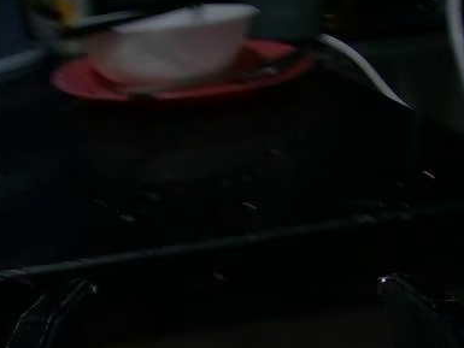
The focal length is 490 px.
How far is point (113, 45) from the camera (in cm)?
35.8
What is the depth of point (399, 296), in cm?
9.9
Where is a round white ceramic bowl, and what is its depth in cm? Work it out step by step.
Location: (192, 42)
Endpoints: (93, 62), (245, 32)
Span in pixels = √((245 − 93)² + (62 − 32)²) = 155 px
Physical span ≈ 12.1 cm
Depth = focal length × physical span ÷ span in pixels = 490 × 12.1 ÷ 155 = 38.3 cm
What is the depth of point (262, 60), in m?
0.437
